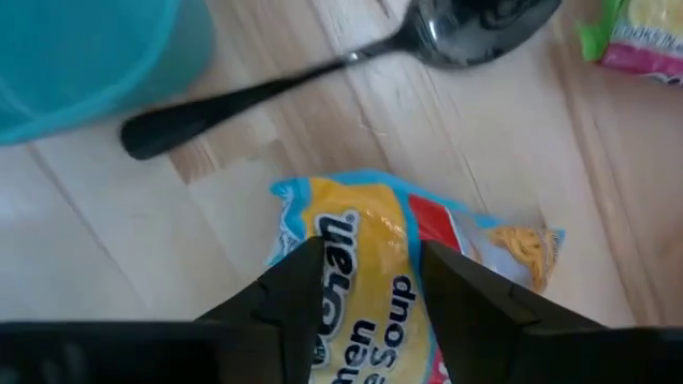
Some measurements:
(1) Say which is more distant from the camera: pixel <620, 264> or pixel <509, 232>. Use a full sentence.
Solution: In this photo, of pixel <620, 264> and pixel <509, 232>, the more distant one is pixel <620, 264>.
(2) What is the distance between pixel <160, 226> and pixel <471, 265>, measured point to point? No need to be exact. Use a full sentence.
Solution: The distance separating pixel <160, 226> and pixel <471, 265> is roughly 13 centimeters.
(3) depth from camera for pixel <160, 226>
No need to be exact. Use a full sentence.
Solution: The range from the camera to pixel <160, 226> is 15 centimeters.
